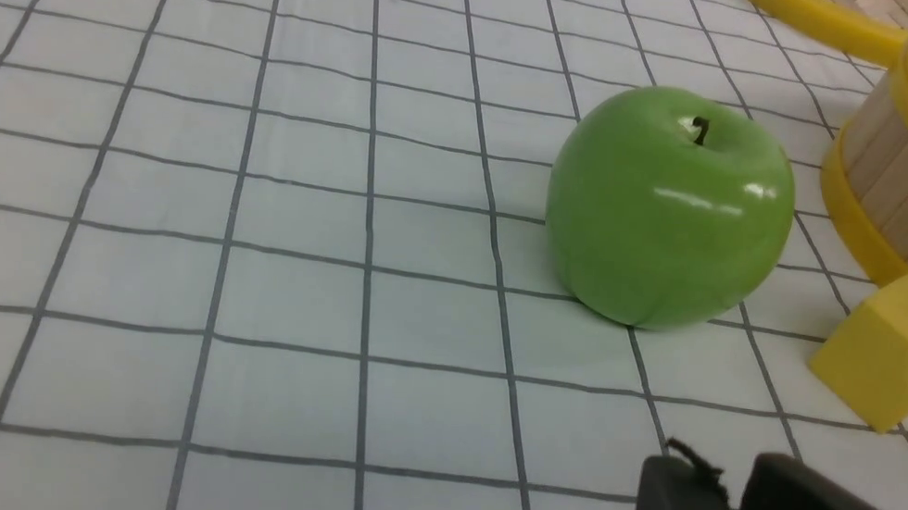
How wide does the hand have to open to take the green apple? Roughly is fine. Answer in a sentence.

The green apple is roughly 8 cm across.

